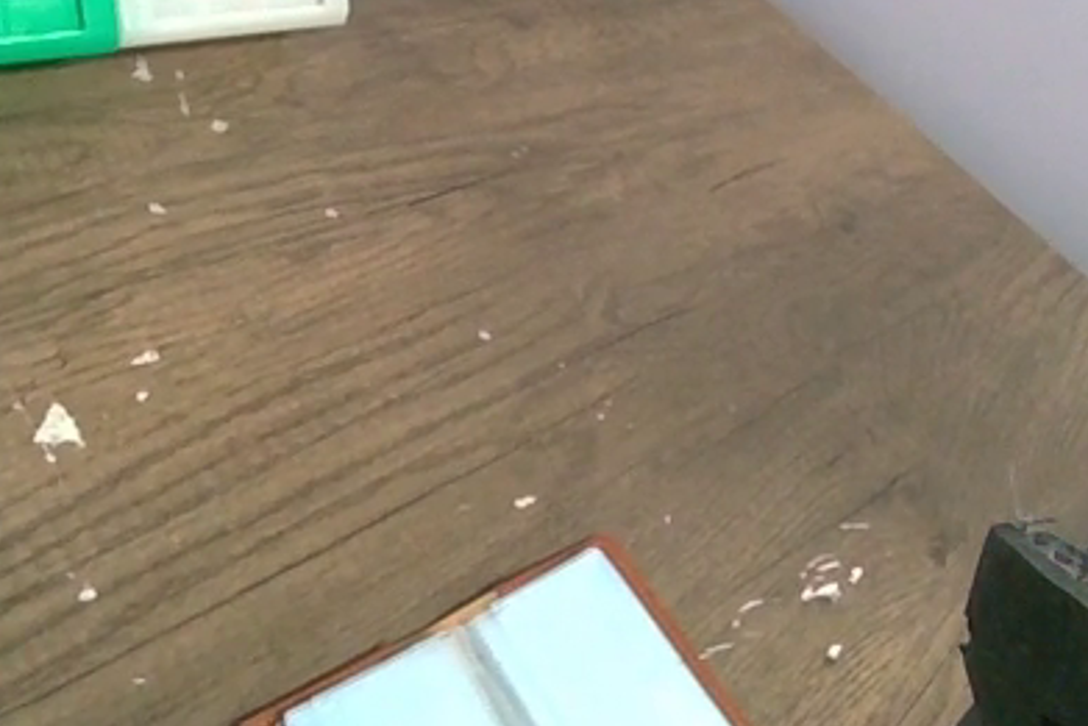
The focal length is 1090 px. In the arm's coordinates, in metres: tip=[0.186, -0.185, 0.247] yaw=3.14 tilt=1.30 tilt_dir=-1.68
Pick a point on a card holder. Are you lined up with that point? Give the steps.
Card holder: pixel (518, 671)
Where the gripper would land if lowered straight down: below the picture
Gap right in the picture ≈ 0.106 m
Gap up in the picture ≈ 0.113 m
Picture right, in the arm's axes = (cos(yaw), sin(yaw)) = (cos(3.14), sin(3.14)) = (-1.000, 0.002)
Picture up, in the arm's axes = (-sin(yaw), cos(yaw)) = (-0.002, -1.000)
Move = gap right * picture right + gap up * picture up = 0.106 * (-1.000, 0.002) + 0.113 * (-0.002, -1.000) = (-0.106, -0.113) m
Target = tip + move = (0.186, -0.185) + (-0.106, -0.113) = (0.080, -0.298) m
Length of the move = sqrt((-0.106)^2 + (-0.113)^2) = 0.155 m
Lined up (within 0.02 m)? 0.155 >= 0.02, so no
